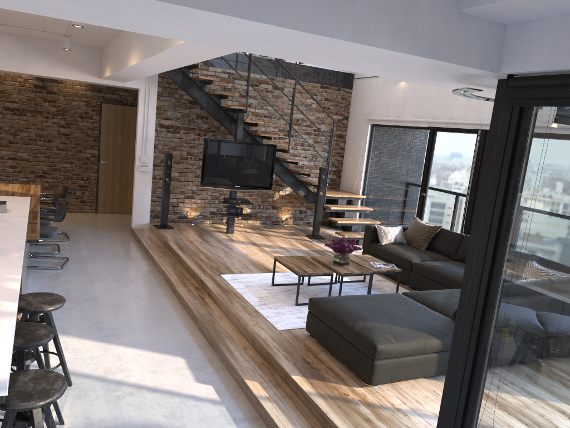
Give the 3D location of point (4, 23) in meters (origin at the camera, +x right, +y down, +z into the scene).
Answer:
(-3.41, -2.41, 6.01)

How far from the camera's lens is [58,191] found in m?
9.20

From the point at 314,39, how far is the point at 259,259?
5.18 meters

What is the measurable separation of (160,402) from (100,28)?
4.31 meters

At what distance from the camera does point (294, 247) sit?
766 cm

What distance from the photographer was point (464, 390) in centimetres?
226

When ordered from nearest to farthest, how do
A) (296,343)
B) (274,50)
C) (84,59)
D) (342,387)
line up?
(274,50)
(342,387)
(296,343)
(84,59)

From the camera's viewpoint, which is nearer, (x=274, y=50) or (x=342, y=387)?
(x=274, y=50)

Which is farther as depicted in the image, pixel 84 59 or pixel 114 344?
pixel 84 59

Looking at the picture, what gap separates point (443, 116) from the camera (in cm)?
731

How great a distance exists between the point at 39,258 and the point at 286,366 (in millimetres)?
4198

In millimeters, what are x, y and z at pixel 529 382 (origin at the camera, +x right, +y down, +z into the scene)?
(992, 652, 2001)

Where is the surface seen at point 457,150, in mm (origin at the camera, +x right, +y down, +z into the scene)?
(2500, -1027, 7163)

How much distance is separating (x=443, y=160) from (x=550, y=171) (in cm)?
567

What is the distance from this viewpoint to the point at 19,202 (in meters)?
5.24

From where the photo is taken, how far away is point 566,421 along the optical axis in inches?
73.1

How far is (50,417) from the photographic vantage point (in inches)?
96.9

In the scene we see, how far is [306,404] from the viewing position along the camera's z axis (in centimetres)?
338

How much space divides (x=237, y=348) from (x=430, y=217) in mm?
4503

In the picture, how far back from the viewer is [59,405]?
129 inches

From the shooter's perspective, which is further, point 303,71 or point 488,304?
point 303,71

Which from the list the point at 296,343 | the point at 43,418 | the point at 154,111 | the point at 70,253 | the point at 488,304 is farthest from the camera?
the point at 154,111

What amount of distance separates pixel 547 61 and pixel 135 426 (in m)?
3.00
